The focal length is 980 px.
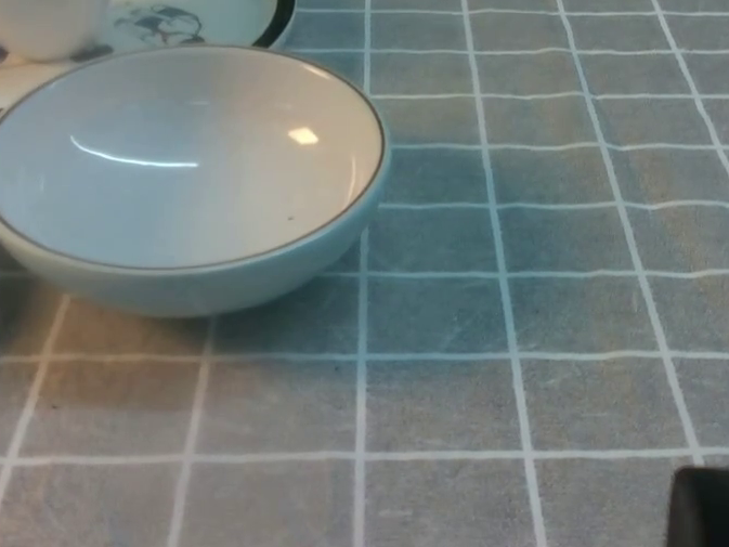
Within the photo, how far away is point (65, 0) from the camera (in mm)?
421

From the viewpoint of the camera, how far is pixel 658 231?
361 millimetres

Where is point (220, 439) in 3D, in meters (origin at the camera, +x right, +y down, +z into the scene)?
(-0.042, 0.049, 0.293)

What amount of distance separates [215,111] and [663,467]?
0.680ft

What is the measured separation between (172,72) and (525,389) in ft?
0.575

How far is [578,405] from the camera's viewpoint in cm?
29.9

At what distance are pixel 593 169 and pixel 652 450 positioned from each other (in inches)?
5.57

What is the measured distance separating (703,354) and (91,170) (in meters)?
0.219

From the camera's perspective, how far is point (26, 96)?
13.67 inches

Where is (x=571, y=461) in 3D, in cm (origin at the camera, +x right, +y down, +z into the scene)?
(6.1, 5.5, 28.3)

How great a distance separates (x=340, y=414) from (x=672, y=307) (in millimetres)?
121

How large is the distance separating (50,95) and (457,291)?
156 mm

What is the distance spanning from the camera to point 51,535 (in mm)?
270

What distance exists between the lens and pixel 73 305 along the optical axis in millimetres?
336

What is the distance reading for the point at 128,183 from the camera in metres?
0.361

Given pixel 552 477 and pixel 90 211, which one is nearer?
pixel 552 477

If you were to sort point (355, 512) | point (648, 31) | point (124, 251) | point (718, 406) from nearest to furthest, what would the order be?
1. point (355, 512)
2. point (718, 406)
3. point (124, 251)
4. point (648, 31)

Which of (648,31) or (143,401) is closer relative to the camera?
(143,401)

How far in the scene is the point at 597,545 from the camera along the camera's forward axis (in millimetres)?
262

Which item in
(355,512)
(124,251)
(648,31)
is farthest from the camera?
(648,31)

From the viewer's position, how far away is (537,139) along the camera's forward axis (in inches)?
16.03

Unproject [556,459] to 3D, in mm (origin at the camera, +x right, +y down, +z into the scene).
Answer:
(56, 55, 284)

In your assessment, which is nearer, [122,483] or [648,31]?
[122,483]
